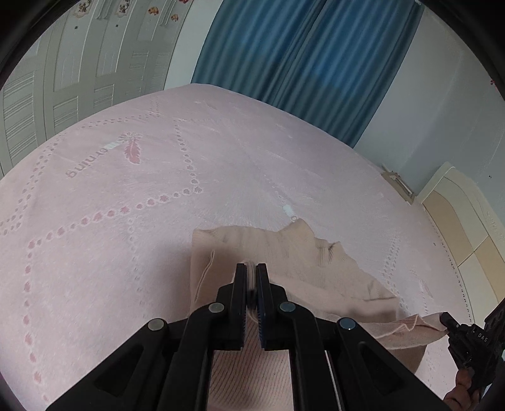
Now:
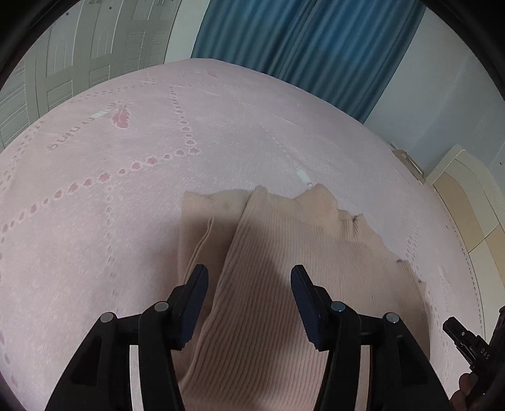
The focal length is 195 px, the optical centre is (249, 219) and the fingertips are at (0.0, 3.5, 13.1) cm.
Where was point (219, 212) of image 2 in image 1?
[219, 245]
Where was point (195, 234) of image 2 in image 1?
[202, 262]
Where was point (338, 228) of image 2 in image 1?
[315, 255]
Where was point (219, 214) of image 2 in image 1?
[219, 246]
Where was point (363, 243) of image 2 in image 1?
[337, 267]
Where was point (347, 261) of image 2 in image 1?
[321, 284]
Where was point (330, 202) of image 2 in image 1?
[308, 233]
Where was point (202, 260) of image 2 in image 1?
[208, 283]
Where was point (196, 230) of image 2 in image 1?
[202, 258]
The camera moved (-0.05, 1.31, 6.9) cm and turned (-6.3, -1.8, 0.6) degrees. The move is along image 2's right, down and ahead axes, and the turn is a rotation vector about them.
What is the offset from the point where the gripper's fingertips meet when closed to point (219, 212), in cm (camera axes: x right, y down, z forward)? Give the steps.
In image 1: (219, 245)
Lens distortion: small
Corrected for the turn = (219, 245) rotated by (6.3, 1.8, -0.6) degrees = (226, 224)
Parallax in y = 224 − 212 = 12 px
Pixels from centre = 224 − 219 = 5 px
Depth = (focal length × move down − pixels from centre × move ahead) / parallax = (195 × 1.31 − 5 × 6.9) / 12 = (255.45 − 34.5) / 12 = 220.95 / 12 = 18.4 cm
Right of the camera = (x − centre x) × depth / focal length = (219 − 249) × 18.4 / 195 = -2.8 cm
Down from the camera = (y − centre y) × depth / focal length = (212 − 219) × 18.4 / 195 = -0.7 cm
Offset = (right, down, depth) − fingertips = (-2.8, -0.7, 18.4) − (0.0, 3.5, 13.1) = (-2.8, -4.2, 5.3) cm
Between the fingers? no
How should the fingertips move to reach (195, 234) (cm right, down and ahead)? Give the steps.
In image 1: (202, 262)
Lens distortion: small
Corrected for the turn = (202, 262) rotated by (6.3, 1.8, -0.6) degrees = (210, 240)
Parallax in x = 210 − 195 = 15 px
Pixels from centre = 210 − 249 = -39 px
Depth = (focal length × move right − pixels from centre × move ahead) / parallax = (195 × (-0.05) − (-39) × 6.9) / 15 = (-9.75 − (-269.1)) / 15 = 259.35 / 15 = 17.3 cm
Right of the camera = (x − centre x) × depth / focal length = (195 − 249) × 17.3 / 195 = -4.8 cm
Down from the camera = (y − centre y) × depth / focal length = (234 − 219) × 17.3 / 195 = 1.3 cm
Offset = (right, down, depth) − fingertips = (-4.8, 1.3, 17.3) − (0.0, 3.5, 13.1) = (-4.8, -2.2, 4.2) cm
Between the fingers? no
